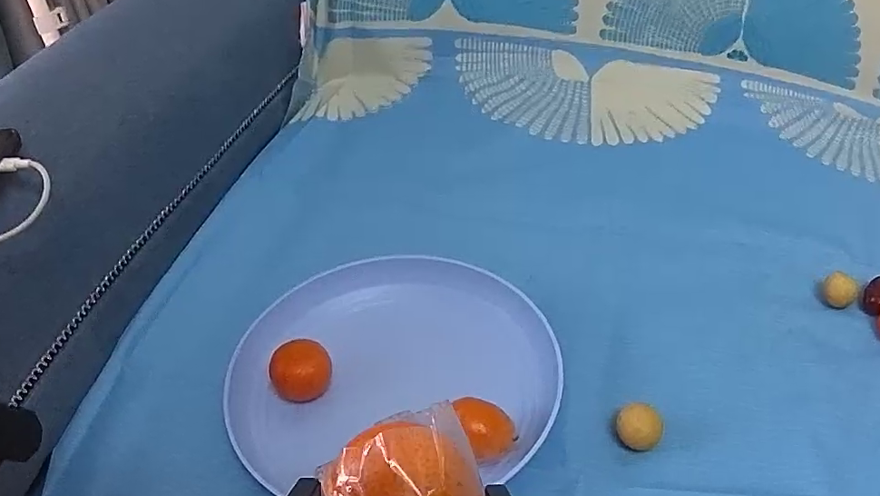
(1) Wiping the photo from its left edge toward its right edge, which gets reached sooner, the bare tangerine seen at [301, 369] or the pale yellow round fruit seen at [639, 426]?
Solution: the bare tangerine
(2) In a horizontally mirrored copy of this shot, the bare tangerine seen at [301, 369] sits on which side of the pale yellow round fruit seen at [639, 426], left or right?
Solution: right
